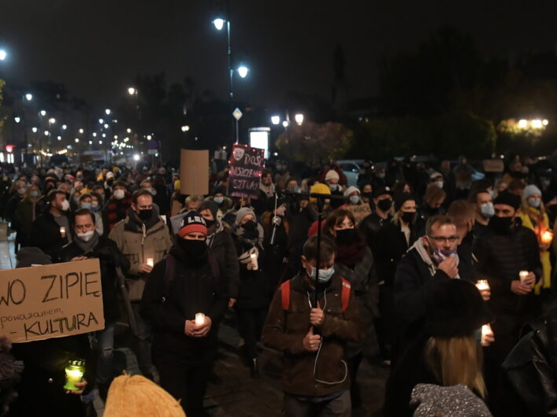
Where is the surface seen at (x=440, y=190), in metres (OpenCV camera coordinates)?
(2.07, -0.23, 8.74)

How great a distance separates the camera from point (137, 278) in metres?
7.24

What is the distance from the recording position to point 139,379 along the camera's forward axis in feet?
5.58

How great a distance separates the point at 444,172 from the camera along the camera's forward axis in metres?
18.0

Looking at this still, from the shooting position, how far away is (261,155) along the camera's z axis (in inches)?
426

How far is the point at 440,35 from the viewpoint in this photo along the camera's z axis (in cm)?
5715

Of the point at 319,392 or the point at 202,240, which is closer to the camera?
the point at 319,392

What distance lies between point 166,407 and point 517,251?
17.1 feet

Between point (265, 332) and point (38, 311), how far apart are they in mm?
1601

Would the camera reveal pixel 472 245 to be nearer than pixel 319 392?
No

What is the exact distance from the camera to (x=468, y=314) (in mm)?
3384

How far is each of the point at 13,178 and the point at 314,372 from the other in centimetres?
3700

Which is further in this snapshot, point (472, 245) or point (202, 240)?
point (472, 245)

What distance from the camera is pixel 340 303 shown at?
15.6 ft

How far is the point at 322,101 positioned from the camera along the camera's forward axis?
71429 millimetres

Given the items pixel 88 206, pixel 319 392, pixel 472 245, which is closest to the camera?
pixel 319 392

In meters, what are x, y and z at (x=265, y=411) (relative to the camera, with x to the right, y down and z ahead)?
(-0.13, 1.91, 6.40)

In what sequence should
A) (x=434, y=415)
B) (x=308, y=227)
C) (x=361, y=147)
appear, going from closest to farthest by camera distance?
(x=434, y=415), (x=308, y=227), (x=361, y=147)

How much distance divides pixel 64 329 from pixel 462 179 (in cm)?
1438

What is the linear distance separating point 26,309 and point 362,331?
2.34m

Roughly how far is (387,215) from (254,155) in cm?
264

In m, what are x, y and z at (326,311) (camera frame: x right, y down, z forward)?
(0.33, 0.71, 4.69)

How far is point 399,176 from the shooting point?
20807 millimetres
